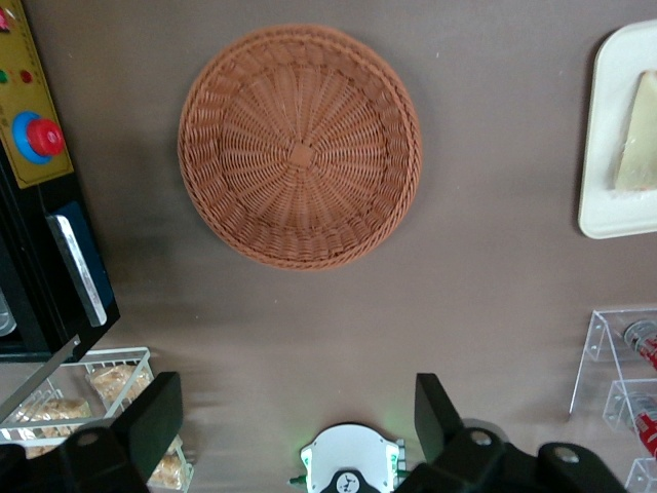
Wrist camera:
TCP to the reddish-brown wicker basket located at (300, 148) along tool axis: 374 millimetres
